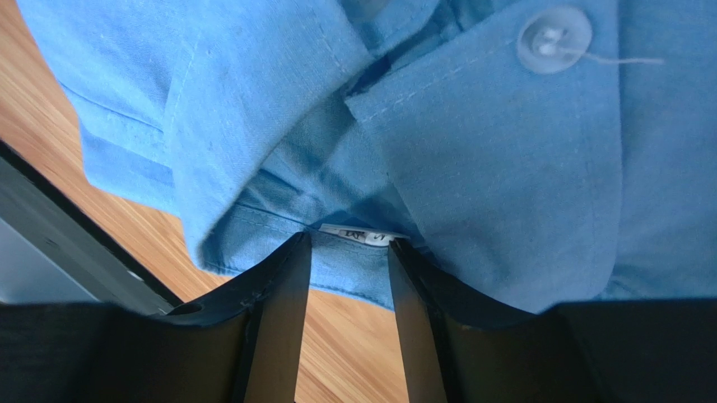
For my depth test, please say which of the point at (43, 101) and the point at (629, 345) is the farther object. Tell me briefly. The point at (43, 101), I'd say.
Please report the distance between the lens and the point at (18, 170). Tell me briefly. I'd estimate 28.7 cm.
Tell me how far into the scene the point at (390, 347) sits, measured from the camera. Tell me briefly. The point at (390, 347) sits about 20.8 cm away.
Find the difference in distance from the camera, the point at (117, 214) versus the point at (591, 132). Tell me briefly. By about 16.6 cm.
Estimate the distance from the camera to the point at (306, 332). Tell me briefly. About 24.1 cm from the camera.
